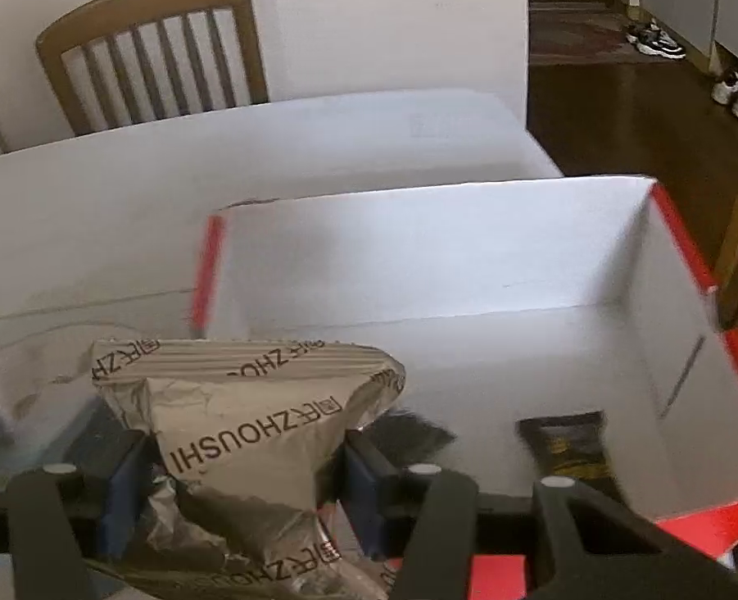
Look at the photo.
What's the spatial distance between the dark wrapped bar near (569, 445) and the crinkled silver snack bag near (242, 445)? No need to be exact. approx 10 in
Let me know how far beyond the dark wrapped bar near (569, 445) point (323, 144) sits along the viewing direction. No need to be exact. Estimated 11 in.
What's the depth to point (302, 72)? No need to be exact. It's 51 in away.
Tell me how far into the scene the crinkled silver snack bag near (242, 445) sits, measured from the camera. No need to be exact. The depth is 5 in.
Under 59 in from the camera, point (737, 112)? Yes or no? no
